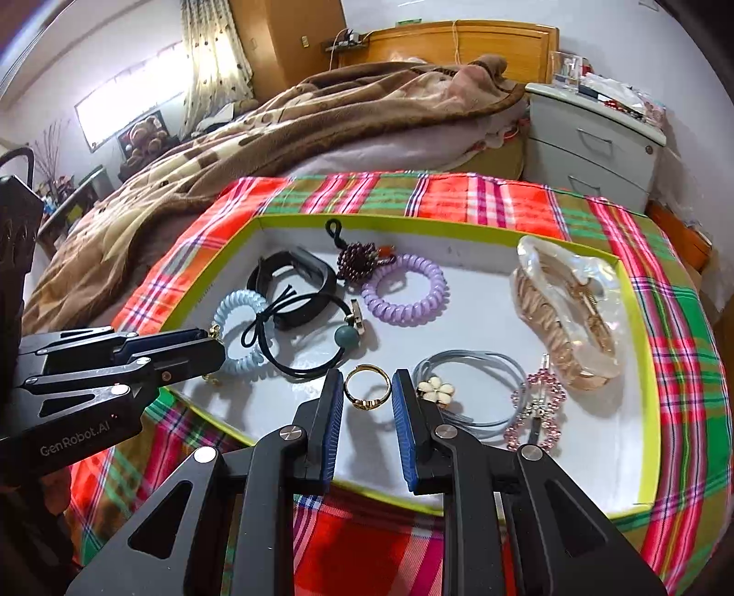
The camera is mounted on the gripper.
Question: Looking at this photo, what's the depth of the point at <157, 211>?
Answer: Approximately 13.8 in.

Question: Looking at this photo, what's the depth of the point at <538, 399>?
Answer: Approximately 4.4 in.

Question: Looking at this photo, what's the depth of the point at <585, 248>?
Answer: Approximately 5.2 in.

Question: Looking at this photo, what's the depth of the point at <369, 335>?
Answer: Approximately 6.2 in.

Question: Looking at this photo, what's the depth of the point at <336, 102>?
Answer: Approximately 30.4 in.

